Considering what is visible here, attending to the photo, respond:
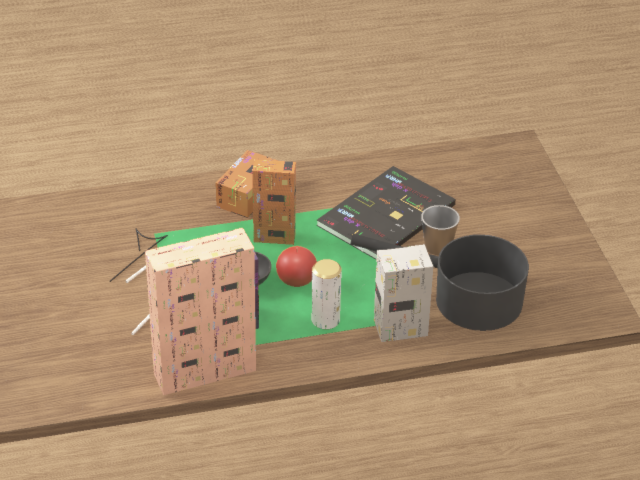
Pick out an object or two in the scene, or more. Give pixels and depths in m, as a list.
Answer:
- cup (439,227): 3.196 m
- can (326,294): 2.942 m

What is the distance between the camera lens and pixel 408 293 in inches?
114.70

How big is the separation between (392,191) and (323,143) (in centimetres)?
142.6

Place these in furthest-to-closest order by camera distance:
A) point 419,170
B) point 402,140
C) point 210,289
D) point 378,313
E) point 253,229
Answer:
point 402,140, point 419,170, point 253,229, point 378,313, point 210,289

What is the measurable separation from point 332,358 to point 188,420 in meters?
0.99

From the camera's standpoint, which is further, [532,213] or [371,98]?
[371,98]

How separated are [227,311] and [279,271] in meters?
0.29

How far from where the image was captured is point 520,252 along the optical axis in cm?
304.0

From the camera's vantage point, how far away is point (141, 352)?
9.681 feet

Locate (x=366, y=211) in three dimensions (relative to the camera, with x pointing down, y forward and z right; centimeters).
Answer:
(-5.7, 325.0, 9.4)

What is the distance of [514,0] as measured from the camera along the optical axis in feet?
17.49

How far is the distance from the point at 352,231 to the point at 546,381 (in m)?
0.98

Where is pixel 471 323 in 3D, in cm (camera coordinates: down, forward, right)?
(15.5, 300.0, 28.2)

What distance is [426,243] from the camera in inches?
124.71

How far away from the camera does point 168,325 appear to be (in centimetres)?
276.6

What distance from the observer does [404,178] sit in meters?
3.33

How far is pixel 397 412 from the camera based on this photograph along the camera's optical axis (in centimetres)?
388.1

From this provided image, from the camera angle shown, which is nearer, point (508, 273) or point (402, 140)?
point (508, 273)
